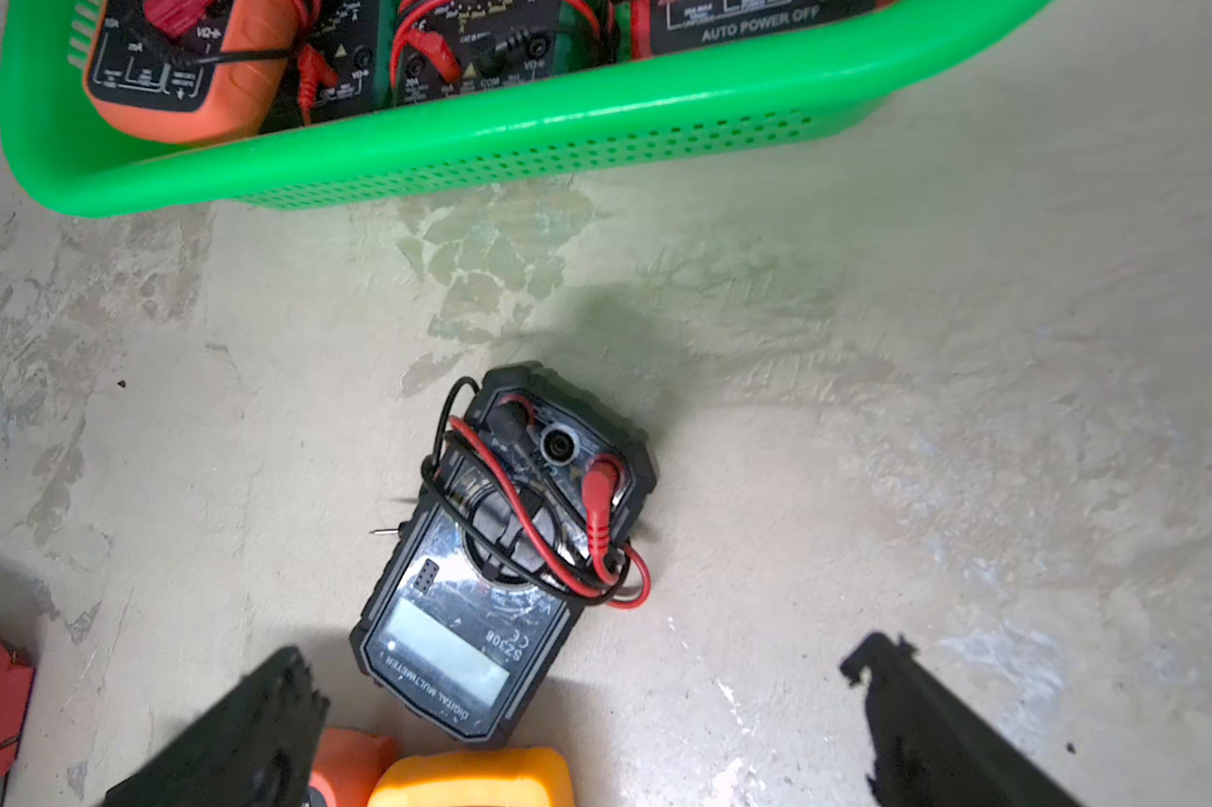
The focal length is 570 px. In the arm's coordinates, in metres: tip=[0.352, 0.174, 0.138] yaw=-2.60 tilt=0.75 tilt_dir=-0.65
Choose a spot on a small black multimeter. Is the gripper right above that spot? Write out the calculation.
Small black multimeter: pixel (495, 560)
Where the gripper would land: (699, 582)
Error right in the image ~ -0.060 m
Error up in the image ~ 0.008 m
Image right, in the arm's axes = (cos(yaw), sin(yaw)) = (cos(-2.60), sin(-2.60)) = (-0.857, -0.516)
Image up, in the arm's axes = (-sin(yaw), cos(yaw)) = (0.516, -0.857)
Move = error right * image right + error up * image up = -0.060 * (-0.857, -0.516) + 0.008 * (0.516, -0.857) = (0.056, 0.024) m
New position = tip + move = (0.352, 0.174) + (0.056, 0.024) = (0.408, 0.198) m
Length of the move = sqrt(0.056**2 + 0.024**2) = 0.061 m
Lined up (within 0.02 m)? 0.061 >= 0.02, so no
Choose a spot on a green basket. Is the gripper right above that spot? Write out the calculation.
Green basket: pixel (488, 129)
Where the gripper would land: (699, 582)
Error right in the image ~ -0.035 m
Error up in the image ~ 0.115 m
Image right, in the arm's axes = (cos(yaw), sin(yaw)) = (cos(-2.60), sin(-2.60)) = (-0.857, -0.516)
Image up, in the arm's axes = (-sin(yaw), cos(yaw)) = (0.516, -0.857)
Move = error right * image right + error up * image up = -0.035 * (-0.857, -0.516) + 0.115 * (0.516, -0.857) = (0.089, -0.080) m
New position = tip + move = (0.352, 0.174) + (0.089, -0.080) = (0.441, 0.094) m
Length of the move = sqrt(0.089**2 + (-0.080)**2) = 0.120 m
Lined up (within 0.02 m)? 0.120 >= 0.02, so no
